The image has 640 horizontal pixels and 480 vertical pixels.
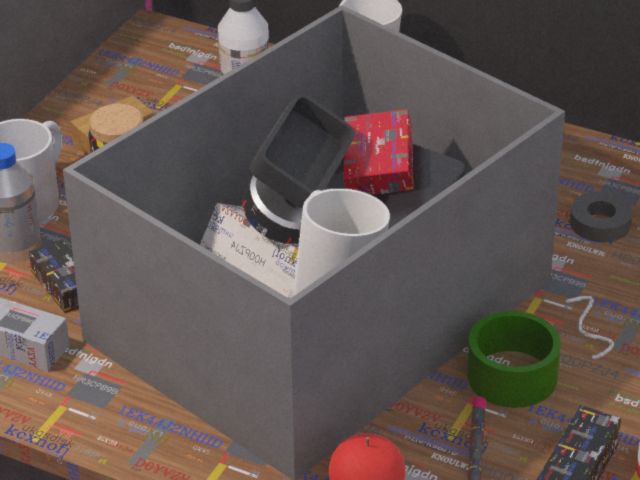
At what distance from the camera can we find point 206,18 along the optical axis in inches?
99.51

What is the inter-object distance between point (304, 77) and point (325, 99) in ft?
0.18

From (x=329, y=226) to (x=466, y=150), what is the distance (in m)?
0.24

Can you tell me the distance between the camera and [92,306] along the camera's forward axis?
6.359ft

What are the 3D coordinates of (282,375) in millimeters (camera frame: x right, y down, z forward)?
(-34, 123, 1753)

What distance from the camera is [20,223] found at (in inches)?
81.00

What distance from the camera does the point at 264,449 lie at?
1.84 meters

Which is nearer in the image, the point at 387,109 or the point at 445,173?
the point at 445,173

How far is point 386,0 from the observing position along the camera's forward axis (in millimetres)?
2302

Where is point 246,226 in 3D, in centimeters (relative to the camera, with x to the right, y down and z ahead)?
(-7.5, -1.4, 197.1)

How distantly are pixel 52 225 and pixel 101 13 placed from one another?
0.38 metres

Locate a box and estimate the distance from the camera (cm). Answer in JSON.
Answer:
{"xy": [380, 153], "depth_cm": 196.5}

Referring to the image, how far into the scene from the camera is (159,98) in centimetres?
233.0

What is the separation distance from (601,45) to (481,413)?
0.58 metres

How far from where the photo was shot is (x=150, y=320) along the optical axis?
1.87m

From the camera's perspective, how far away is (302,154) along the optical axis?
194.0cm

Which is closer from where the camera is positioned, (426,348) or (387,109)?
(426,348)

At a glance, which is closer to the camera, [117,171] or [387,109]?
[117,171]
